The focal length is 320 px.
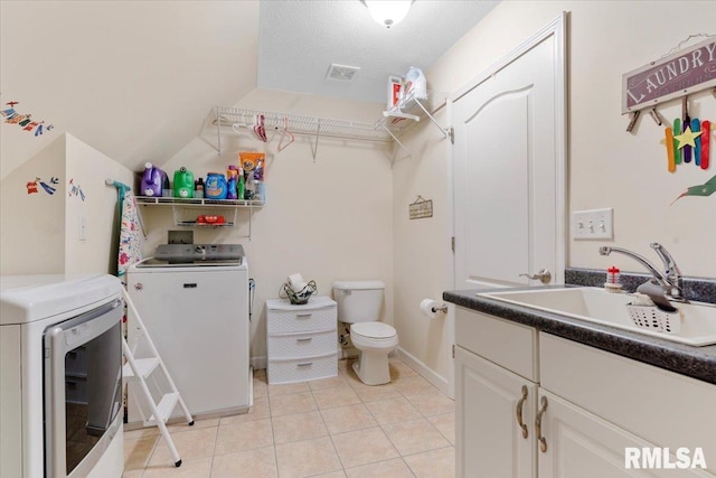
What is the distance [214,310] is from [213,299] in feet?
0.23

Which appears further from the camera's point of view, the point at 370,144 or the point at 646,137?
the point at 370,144

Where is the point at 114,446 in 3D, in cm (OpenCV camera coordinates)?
(-102, 87, 136)

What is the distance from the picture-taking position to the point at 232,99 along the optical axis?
8.49 feet

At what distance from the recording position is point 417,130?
8.96 feet

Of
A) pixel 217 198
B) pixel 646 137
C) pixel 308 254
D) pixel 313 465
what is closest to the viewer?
pixel 646 137

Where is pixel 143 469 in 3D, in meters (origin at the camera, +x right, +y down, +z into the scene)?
(-1.05, 1.13, 1.58)

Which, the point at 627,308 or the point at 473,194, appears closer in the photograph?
the point at 627,308

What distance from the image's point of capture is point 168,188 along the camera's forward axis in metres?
2.50

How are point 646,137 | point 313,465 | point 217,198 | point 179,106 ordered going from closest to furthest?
point 646,137
point 313,465
point 179,106
point 217,198

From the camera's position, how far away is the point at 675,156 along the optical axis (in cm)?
106

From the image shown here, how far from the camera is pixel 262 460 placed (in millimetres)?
1650

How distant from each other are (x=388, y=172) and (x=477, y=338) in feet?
7.63

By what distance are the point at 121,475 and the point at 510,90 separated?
2664 millimetres

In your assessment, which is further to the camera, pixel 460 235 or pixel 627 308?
pixel 460 235

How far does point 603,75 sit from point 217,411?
2.67 meters

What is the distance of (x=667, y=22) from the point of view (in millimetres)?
1079

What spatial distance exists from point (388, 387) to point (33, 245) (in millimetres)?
2236

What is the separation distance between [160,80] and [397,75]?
5.74 feet

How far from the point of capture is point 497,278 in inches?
72.4

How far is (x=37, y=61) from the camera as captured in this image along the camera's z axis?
1.08 meters

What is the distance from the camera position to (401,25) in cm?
203

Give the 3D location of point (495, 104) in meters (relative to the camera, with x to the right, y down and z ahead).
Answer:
(0.78, -0.76, 1.84)
